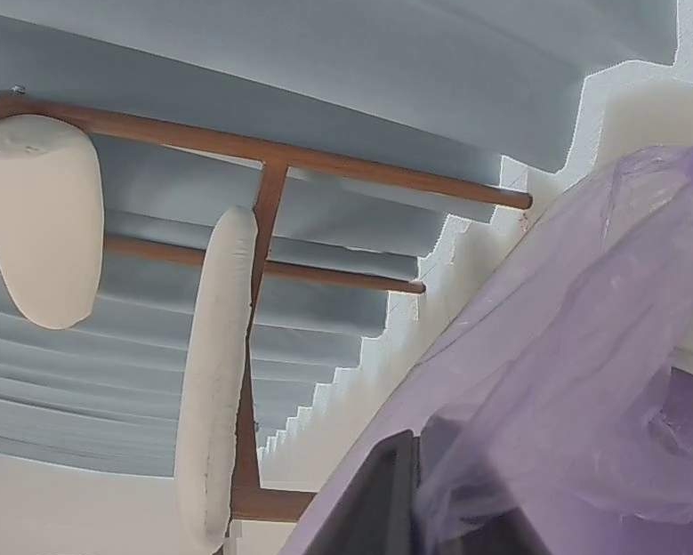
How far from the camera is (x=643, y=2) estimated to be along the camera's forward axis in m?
0.356

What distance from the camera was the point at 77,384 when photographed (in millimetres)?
1381

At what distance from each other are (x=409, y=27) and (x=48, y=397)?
170.2cm

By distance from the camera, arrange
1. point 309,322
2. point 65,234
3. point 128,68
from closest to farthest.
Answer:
1. point 128,68
2. point 65,234
3. point 309,322

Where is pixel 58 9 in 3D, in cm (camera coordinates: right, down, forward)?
(-28.6, -23.8, 36.7)

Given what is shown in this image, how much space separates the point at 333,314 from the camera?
1.003m

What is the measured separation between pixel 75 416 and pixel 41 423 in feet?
1.066

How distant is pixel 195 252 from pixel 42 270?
0.247 meters

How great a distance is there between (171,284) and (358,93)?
0.573m

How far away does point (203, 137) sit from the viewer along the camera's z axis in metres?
0.513

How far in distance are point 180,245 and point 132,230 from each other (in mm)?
82

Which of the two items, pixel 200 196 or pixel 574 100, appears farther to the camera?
pixel 200 196

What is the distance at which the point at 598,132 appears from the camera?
53.3 centimetres

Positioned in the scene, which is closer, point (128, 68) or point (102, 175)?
point (128, 68)

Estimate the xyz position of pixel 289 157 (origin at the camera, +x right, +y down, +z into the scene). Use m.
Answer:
(-0.070, -0.140, 0.542)

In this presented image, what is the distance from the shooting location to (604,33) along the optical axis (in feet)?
1.271

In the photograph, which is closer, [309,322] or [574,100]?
[574,100]

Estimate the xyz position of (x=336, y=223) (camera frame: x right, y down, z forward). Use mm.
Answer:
(-18, -92, 800)

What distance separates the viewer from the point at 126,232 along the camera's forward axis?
0.748 metres

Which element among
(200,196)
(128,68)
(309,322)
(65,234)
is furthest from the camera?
(309,322)

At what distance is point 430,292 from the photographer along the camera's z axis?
91.2 centimetres

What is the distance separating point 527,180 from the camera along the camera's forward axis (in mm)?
664

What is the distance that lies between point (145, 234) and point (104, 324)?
13.22 inches
